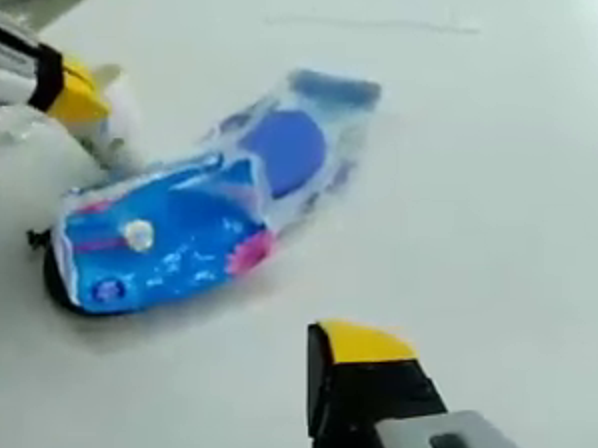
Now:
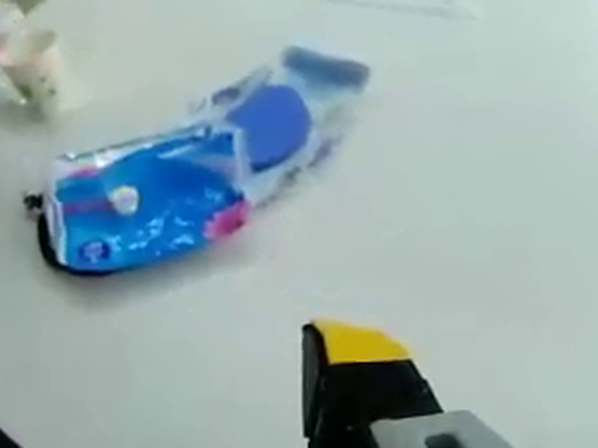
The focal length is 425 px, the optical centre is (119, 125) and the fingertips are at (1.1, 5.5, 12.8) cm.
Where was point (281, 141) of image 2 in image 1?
[296, 166]
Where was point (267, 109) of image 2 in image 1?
[279, 134]
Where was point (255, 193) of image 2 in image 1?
[276, 221]
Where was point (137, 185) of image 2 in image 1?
[151, 219]
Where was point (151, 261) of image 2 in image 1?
[169, 298]
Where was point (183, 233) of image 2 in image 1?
[202, 267]
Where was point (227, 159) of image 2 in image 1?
[244, 187]
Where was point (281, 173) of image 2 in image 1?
[300, 199]
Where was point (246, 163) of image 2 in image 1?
[266, 191]
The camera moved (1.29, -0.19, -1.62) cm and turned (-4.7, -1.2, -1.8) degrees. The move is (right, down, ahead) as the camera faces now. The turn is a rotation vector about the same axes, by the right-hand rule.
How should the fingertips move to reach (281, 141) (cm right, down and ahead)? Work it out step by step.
Same point in image 1: (296, 166)
Lens distortion: too large to triangulate
Estimated depth ≈ 31.8 cm
Right of the camera ≈ 12.7 cm
Down from the camera ≈ 1.2 cm
Offset = (right, down, depth) − fingertips = (12.7, 1.2, 31.8) − (1.1, 5.5, 12.8) = (11.6, -4.3, 19.0) cm
Is that point where the fingertips would close? no
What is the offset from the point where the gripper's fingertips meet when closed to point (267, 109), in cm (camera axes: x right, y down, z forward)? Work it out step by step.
Same point in image 1: (279, 134)
Lens distortion: small
Without the rotation = (279, 134) rotated by (4.7, 1.2, 1.8) degrees = (290, 104)
Disparity in x = 290 − 267 = 23 px
Pixels from centre = 290 − 119 = 171 px
Depth = (focal length × move right − pixels from centre × move ahead) / disparity = (425 × 1.29 − 171 × (-1.62)) / 23 = (548.25 − (-277.02)) / 23 = 825.27 / 23 = 35.9 cm
Right of the camera ≈ 13.0 cm
Down from the camera ≈ -1.4 cm
Offset = (right, down, depth) − fingertips = (13.0, -1.4, 35.9) − (1.1, 5.5, 12.8) = (11.9, -6.9, 23.1) cm
Is that point where the fingertips would close? no
